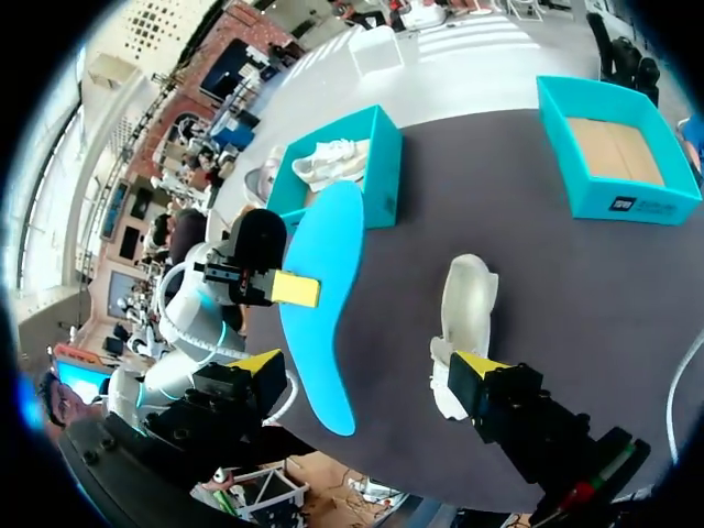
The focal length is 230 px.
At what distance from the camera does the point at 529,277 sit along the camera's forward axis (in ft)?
1.164

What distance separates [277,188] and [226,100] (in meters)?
6.773

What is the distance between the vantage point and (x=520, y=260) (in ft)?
1.216

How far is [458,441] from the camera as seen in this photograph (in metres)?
0.344

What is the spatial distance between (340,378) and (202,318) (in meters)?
0.271

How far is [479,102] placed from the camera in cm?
90.6

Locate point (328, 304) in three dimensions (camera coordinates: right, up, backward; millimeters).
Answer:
(-30, -26, -173)

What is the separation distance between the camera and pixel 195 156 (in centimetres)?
355.0

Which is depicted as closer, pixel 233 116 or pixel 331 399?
pixel 331 399

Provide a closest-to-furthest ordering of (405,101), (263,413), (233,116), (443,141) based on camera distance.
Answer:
(263,413)
(443,141)
(405,101)
(233,116)

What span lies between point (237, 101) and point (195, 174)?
2.409 meters

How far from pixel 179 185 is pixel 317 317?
532.3cm

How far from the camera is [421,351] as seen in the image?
441 mm

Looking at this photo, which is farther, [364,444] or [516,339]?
[364,444]

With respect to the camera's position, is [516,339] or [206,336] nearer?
[206,336]

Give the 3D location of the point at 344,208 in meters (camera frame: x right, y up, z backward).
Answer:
(-0.020, 0.052, -0.188)

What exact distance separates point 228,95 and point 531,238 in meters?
7.587

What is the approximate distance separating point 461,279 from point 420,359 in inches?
7.54

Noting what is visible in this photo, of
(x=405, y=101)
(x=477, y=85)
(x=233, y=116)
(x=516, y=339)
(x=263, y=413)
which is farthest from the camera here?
(x=233, y=116)

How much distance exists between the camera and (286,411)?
609mm

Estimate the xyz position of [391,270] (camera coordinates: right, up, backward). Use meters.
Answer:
(0.051, 0.001, -0.522)

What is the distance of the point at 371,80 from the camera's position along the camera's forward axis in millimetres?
1475

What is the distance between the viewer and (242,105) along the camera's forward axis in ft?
14.126
